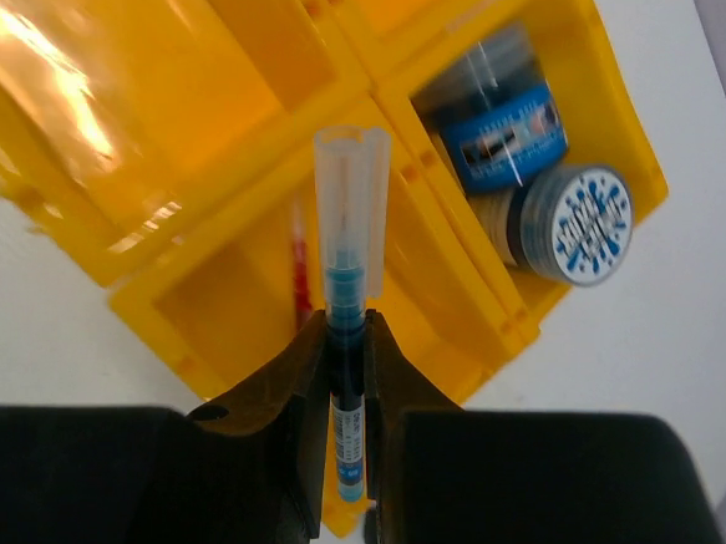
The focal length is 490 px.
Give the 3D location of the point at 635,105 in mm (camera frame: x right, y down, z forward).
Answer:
(198, -121, 347)

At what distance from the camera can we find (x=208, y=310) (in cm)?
24.3

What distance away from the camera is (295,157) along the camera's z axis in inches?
6.82

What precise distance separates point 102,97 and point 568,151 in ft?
0.727

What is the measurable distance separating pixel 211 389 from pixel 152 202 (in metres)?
0.099

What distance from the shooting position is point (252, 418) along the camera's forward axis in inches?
2.79

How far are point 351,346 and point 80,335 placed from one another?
0.560ft

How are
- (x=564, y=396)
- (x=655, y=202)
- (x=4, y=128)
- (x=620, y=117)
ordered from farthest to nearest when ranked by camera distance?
1. (x=564, y=396)
2. (x=655, y=202)
3. (x=620, y=117)
4. (x=4, y=128)

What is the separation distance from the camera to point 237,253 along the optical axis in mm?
244

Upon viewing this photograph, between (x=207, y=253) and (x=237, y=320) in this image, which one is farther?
(x=237, y=320)

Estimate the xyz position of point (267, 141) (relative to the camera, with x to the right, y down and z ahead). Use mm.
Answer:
(-33, -45, 169)

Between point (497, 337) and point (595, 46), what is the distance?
0.475ft

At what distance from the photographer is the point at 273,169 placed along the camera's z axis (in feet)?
0.561

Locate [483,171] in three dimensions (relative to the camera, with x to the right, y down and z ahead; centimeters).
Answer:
(5.9, -4.9, 23.5)

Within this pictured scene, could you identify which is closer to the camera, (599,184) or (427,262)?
(427,262)

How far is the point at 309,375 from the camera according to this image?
0.308ft

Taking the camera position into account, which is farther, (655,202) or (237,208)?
(655,202)

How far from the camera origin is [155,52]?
0.215 metres

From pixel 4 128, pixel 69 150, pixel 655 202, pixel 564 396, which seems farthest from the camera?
pixel 564 396

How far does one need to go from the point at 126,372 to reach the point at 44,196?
4.59 inches

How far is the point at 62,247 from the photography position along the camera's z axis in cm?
14.8

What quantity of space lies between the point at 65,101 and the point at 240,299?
117 millimetres

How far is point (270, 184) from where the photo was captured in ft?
0.562
